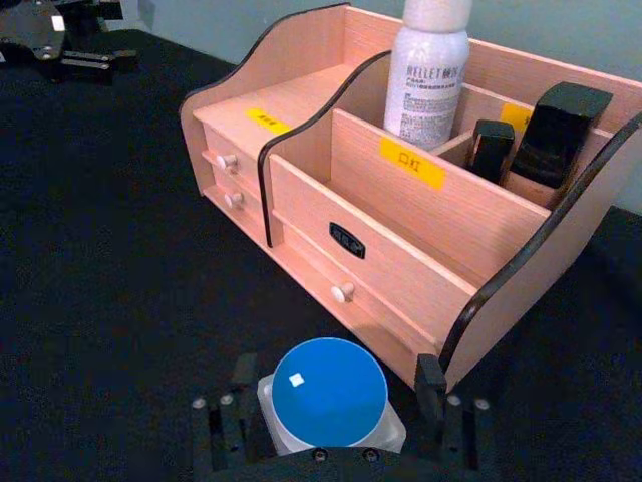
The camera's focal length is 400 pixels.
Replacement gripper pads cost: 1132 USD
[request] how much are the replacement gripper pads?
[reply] 1132 USD
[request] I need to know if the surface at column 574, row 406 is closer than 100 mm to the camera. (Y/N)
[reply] N
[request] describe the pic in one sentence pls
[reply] A gripper is at a round blue-topped item on a black surface, in front of a light wooden organizer with small drawers, a white bottle and some black items in it.
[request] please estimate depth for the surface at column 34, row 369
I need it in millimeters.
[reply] ~250 mm
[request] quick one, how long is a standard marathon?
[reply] A marathon is 42.195 km long, about 26.2 miles.
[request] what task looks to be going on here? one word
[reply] Organizing
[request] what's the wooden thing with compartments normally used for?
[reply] It's used to store and sort small items.
